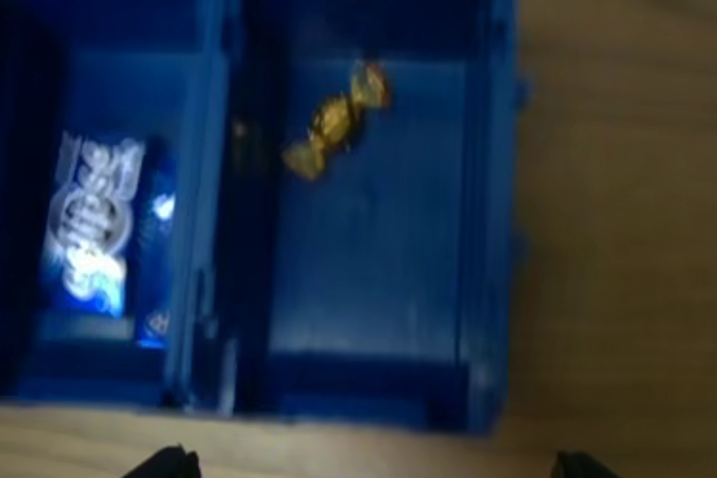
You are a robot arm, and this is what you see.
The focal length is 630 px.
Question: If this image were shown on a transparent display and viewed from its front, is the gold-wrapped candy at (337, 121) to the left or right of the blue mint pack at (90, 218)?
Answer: right

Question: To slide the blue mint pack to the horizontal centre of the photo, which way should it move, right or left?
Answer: right

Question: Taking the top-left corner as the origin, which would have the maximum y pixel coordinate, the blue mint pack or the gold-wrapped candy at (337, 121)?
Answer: the blue mint pack

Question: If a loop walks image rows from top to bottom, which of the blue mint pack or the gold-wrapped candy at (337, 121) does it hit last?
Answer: the blue mint pack

